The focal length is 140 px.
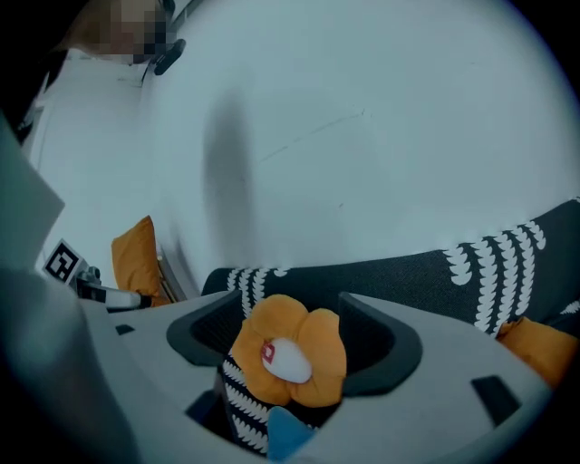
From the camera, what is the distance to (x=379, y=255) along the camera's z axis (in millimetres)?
247

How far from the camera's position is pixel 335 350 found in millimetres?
188

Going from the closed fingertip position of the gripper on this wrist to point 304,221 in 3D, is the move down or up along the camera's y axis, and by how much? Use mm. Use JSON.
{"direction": "up", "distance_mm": 69}

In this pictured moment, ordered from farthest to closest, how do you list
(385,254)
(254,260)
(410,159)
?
1. (254,260)
2. (385,254)
3. (410,159)

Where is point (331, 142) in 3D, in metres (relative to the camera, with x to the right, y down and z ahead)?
(0.079, -0.167, 0.236)

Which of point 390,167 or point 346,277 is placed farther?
point 346,277

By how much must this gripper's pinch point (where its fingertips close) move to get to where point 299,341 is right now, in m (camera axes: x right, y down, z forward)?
(0.024, 0.167, 0.118)

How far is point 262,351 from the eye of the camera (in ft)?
0.815

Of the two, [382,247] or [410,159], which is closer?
[410,159]

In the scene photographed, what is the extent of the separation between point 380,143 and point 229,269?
560 mm

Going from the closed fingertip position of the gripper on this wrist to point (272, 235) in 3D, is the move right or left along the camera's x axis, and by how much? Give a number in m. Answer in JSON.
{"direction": "left", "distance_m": 0.041}

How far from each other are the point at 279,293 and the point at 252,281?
0.329 feet

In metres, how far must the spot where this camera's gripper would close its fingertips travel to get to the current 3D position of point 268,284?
0.260

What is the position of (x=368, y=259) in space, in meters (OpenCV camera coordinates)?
(0.161, 0.064, 0.259)

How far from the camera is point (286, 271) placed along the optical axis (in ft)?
1.121

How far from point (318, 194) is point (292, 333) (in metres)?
0.287

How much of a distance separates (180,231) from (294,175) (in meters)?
0.738

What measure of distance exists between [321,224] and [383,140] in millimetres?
205

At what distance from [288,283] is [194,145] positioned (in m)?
0.595

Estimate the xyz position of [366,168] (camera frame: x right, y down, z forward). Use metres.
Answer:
(0.139, -0.111, 0.222)

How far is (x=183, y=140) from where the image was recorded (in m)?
0.450

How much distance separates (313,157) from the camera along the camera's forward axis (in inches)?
10.22

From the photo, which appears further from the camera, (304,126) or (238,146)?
(238,146)

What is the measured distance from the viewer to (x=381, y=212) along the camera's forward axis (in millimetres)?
229

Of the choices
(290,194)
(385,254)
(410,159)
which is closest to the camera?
(410,159)

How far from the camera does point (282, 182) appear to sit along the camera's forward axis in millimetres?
305

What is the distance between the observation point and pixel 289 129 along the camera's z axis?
0.263 meters
